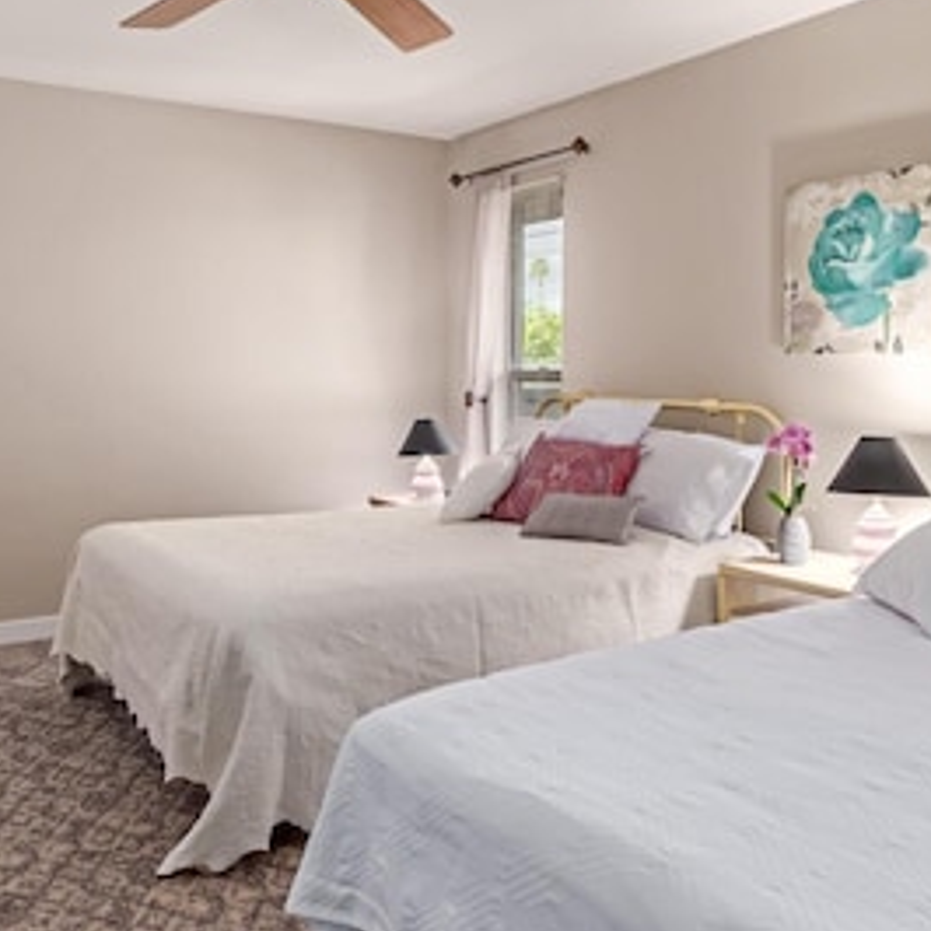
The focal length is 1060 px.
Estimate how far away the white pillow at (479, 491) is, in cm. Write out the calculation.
Opposite edges: (505, 451), (453, 522)
True size: about 33.6 cm
Apparent size = sqrt((505 - 453)^2 + (522 - 451)^2) = 88 px
Distance = focal length * true size / apparent size = 1060 * 33.6 / 88 = 404.7 cm
